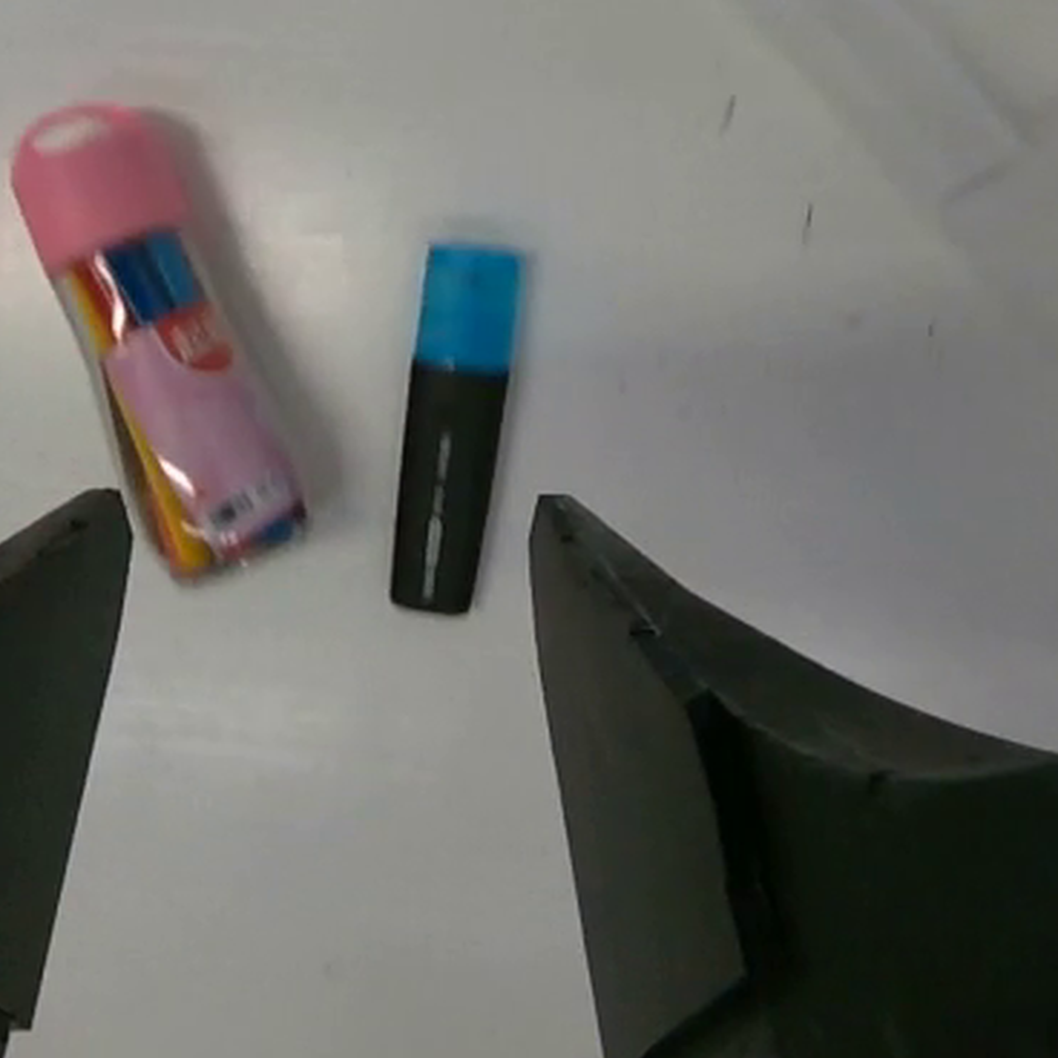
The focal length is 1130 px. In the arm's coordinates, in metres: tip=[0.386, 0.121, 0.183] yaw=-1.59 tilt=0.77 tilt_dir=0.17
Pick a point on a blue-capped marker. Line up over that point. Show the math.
Blue-capped marker: at (452, 395)
Spot straight below the gripper: (457, 379)
Gap right in the picture ≈ -0.002 m
Gap up in the picture ≈ -0.005 m
Picture right, in the arm's axes = (cos(yaw), sin(yaw)) = (cos(-1.59), sin(-1.59)) = (-0.019, -1.000)
Picture up, in the arm's axes = (-sin(yaw), cos(yaw)) = (1.000, -0.019)
Move = gap right × picture right + gap up × picture up = -0.002 × (-0.019, -1.000) + (-0.005) × (1.000, -0.019) = (-0.005, 0.002) m
Target = tip + move = (0.386, 0.121) + (-0.005, 0.002) = (0.381, 0.123) m
Distance to move = √((-0.005)² + 0.002²) = 0.005 m
Lined up already (within 0.02 m)? 0.005 < 0.02, so yes
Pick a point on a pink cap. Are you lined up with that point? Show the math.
Pink cap: at (96, 182)
Spot straight below the gripper: (457, 379)
Gap right in the picture ≈ -0.092 m
Gap up in the picture ≈ 0.052 m
Picture right, in the arm's axes = (cos(yaw), sin(yaw)) = (cos(-1.59), sin(-1.59)) = (-0.019, -1.000)
Picture up, in the arm's axes = (-sin(yaw), cos(yaw)) = (1.000, -0.019)
Move = gap right × picture right + gap up × picture up = -0.092 × (-0.019, -1.000) + 0.052 × (1.000, -0.019) = (0.054, 0.091) m
Target = tip + move = (0.386, 0.121) + (0.054, 0.091) = (0.440, 0.212) m
Distance to move = √(0.054² + 0.091²) = 0.106 m
Lined up (within 0.02 m)? 0.106 ≥ 0.02, so no
